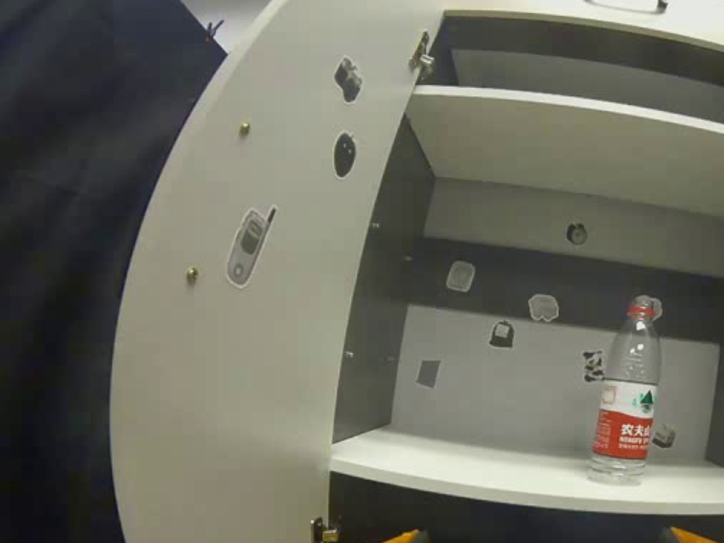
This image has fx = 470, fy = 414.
how far is the spot at (206, 283) from the spot at (446, 235) in real life
(in cm) Format: JSON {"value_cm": 51.0}
Give me the range from the camera to the spot at (690, 137). (in cm) Format: JSON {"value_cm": 39.9}
I'd like to know the distance between the spot at (537, 271) and the spot at (179, 270). (in cm) Format: JSON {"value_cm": 55.0}
What's the depth to the spot at (179, 270) in cm? Format: JSON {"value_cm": 23.2}
Given the spot at (206, 283) and the spot at (716, 136), return the one farther from the camera. Format: JSON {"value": "spot at (716, 136)"}
How far does the spot at (469, 176) lie from the point of view of this shot in cm? Format: JSON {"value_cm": 69.5}
